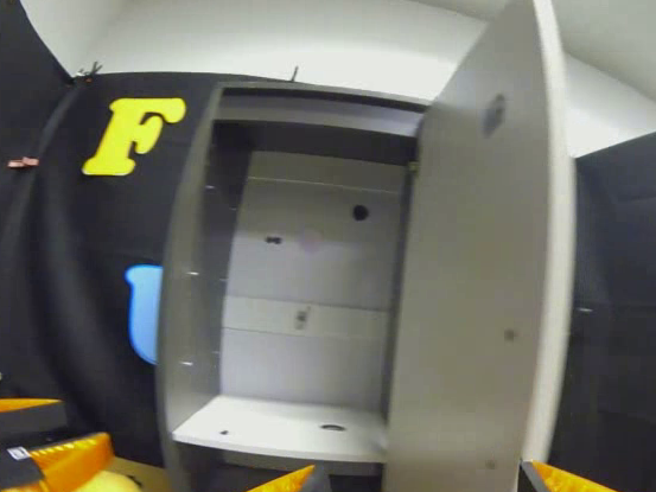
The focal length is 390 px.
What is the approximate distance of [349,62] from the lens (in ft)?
4.188

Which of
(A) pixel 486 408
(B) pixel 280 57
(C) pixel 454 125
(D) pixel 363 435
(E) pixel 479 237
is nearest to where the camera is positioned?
(A) pixel 486 408

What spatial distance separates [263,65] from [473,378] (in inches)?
53.36

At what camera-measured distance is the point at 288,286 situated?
0.776 m

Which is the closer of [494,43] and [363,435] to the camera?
[494,43]

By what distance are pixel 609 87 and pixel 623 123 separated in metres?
0.277

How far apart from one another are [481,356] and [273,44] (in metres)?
1.464

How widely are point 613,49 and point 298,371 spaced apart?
220.2 cm

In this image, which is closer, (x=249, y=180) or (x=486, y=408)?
(x=486, y=408)

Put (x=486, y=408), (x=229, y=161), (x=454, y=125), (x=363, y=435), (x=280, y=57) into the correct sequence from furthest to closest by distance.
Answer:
(x=280, y=57), (x=229, y=161), (x=363, y=435), (x=454, y=125), (x=486, y=408)

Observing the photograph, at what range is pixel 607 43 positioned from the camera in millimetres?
1314

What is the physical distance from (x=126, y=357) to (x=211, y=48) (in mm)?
1216

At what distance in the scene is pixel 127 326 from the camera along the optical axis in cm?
88.2

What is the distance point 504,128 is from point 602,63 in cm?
209.9

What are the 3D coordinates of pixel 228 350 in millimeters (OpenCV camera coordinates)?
(-214, 233, 742)

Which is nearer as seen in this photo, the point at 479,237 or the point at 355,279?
the point at 479,237

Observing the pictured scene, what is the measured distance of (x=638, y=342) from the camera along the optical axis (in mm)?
722

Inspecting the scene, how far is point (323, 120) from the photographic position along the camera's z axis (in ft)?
1.928

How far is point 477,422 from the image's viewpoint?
0.686 feet

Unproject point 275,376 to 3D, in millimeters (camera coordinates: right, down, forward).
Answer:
(-116, 293, 729)

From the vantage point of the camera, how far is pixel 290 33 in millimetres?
1297

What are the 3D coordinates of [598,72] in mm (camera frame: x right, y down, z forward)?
(1326, -1143, 1461)

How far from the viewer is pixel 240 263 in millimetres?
789
